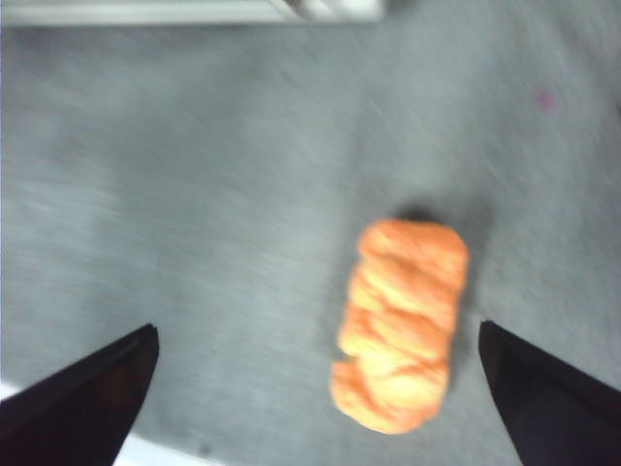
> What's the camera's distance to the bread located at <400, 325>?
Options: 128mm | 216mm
216mm
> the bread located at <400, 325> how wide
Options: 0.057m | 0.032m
0.057m
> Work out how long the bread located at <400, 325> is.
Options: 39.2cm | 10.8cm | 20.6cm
10.8cm
